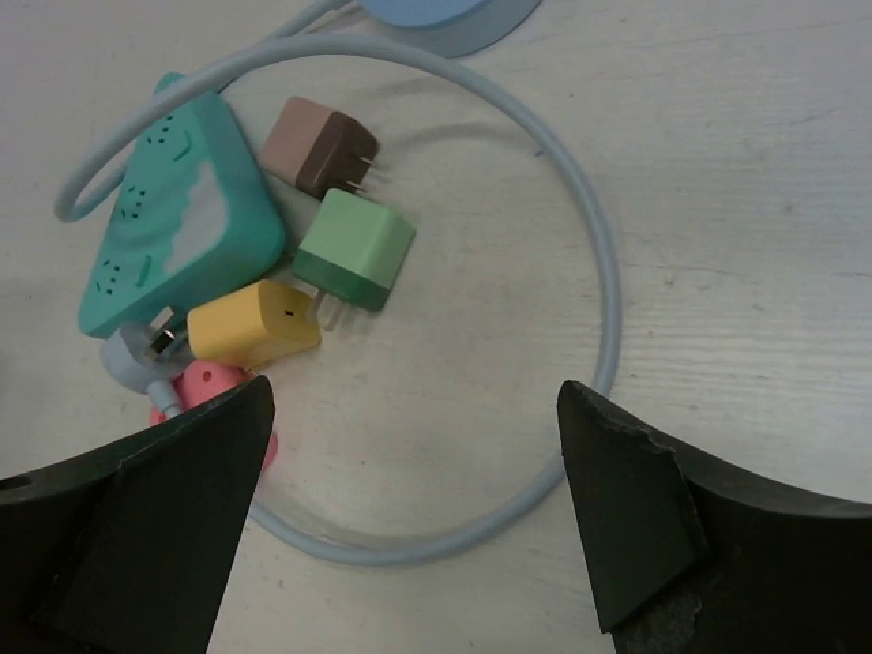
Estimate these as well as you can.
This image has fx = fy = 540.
**Tallying items from right to left across the image, does the round blue power strip at (453, 27) get tallied before the teal power strip at (195, 230)? Answer in JSON.**
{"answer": "yes"}

**If a vertical line swept across the image from right to left, which would it hit last: the round blue power strip at (453, 27) or the teal power strip at (195, 230)? Answer in JSON.**
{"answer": "the teal power strip"}

**Suppose a grasp at the current spot misses the yellow plug. Seen from the camera, which side of the yellow plug did the empty grasp land on, left or right? Answer in JSON.**
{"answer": "right"}

